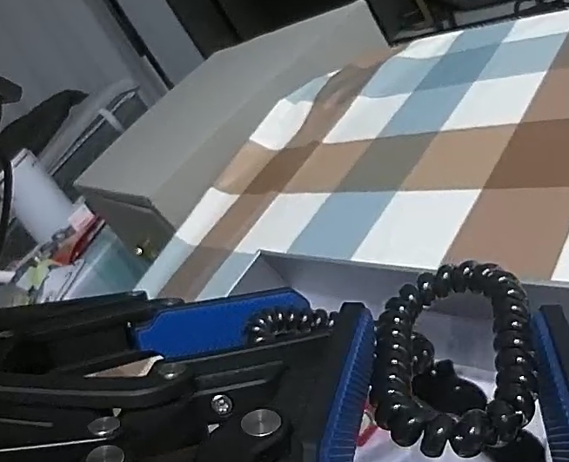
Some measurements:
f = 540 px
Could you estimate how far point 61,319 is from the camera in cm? 18.0 cm
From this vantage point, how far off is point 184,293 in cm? 41.6 cm
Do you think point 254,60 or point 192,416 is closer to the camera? point 192,416
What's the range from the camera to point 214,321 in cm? 17.8 cm
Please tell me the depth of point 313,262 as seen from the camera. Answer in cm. 21.6 cm
